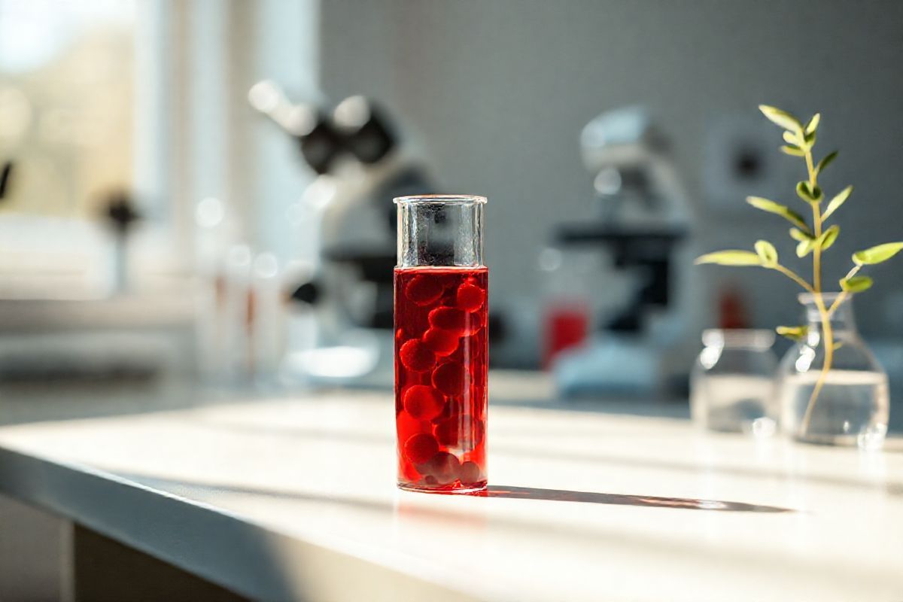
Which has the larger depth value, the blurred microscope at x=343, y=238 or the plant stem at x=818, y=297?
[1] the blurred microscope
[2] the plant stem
1
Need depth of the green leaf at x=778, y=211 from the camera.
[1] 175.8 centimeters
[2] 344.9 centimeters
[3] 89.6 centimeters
3
